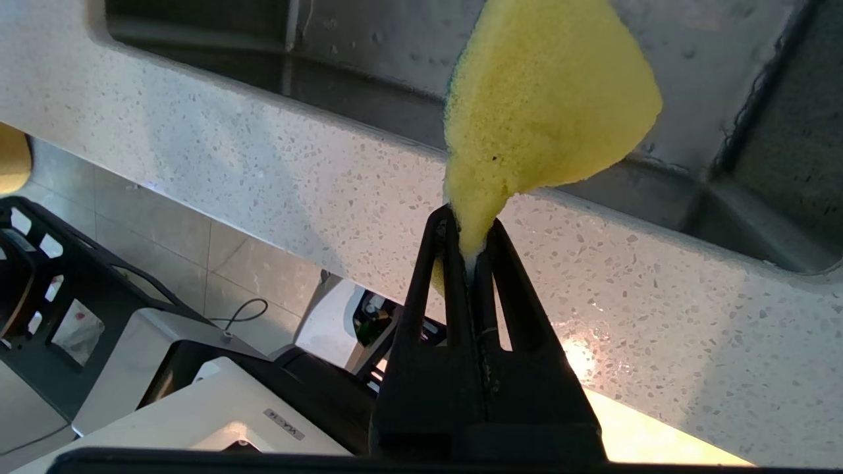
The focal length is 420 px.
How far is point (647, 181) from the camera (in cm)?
37.2
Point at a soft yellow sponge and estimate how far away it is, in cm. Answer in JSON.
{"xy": [554, 106], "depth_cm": 10.5}
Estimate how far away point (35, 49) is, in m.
0.344
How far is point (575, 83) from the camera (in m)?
0.105
